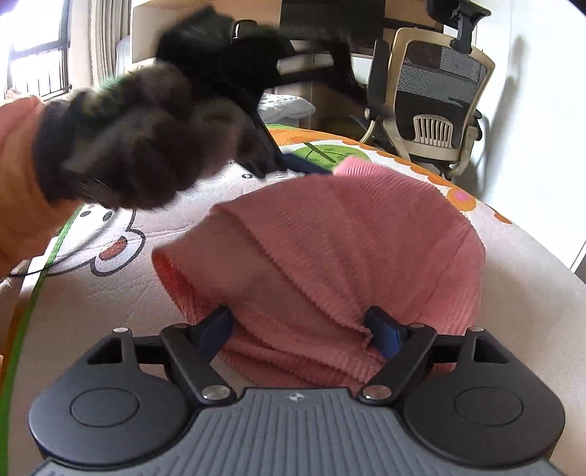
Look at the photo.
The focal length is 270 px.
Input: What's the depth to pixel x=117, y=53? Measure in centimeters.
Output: 157.0
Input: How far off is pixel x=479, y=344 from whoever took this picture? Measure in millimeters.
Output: 74
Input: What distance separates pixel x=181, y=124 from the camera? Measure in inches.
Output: 5.2
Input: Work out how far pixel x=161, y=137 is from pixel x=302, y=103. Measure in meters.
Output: 1.201
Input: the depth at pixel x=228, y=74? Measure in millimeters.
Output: 149
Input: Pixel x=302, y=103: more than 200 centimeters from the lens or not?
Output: nope
